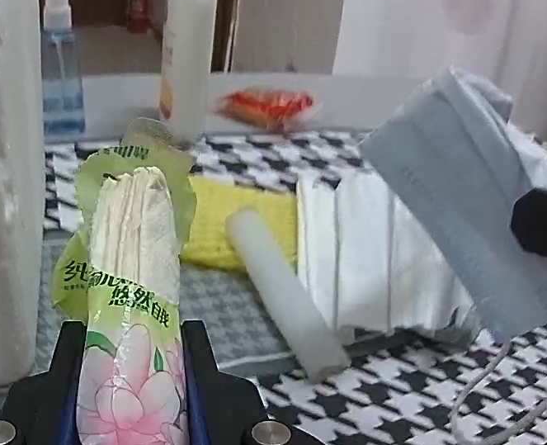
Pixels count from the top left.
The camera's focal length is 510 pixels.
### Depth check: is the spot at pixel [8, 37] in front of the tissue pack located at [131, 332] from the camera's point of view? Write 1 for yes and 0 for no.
0

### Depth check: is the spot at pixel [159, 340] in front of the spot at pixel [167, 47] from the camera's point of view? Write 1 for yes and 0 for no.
1

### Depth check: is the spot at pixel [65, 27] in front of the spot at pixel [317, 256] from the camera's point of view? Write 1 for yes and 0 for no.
0

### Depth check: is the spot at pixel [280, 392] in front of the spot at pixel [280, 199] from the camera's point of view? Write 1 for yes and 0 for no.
1

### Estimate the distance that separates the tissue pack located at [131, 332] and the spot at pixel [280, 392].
~14cm

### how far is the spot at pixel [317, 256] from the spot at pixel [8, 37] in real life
~20cm

